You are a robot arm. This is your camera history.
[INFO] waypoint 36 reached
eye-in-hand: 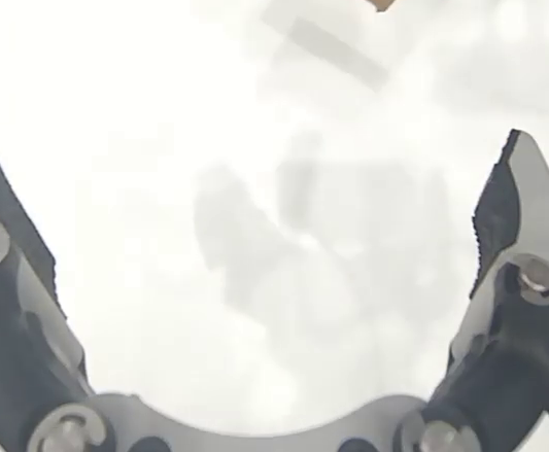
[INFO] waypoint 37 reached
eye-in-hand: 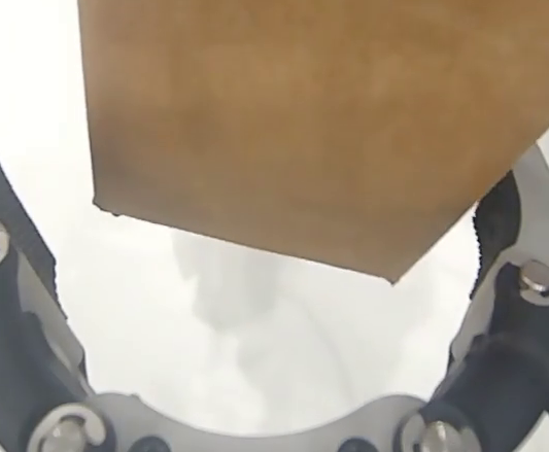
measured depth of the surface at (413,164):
84 mm
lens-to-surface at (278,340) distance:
257 mm
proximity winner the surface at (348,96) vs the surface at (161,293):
the surface at (348,96)
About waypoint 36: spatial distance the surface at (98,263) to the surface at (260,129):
114 mm
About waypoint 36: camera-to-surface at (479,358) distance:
80 mm
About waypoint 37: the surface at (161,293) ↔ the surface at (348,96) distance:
206 mm
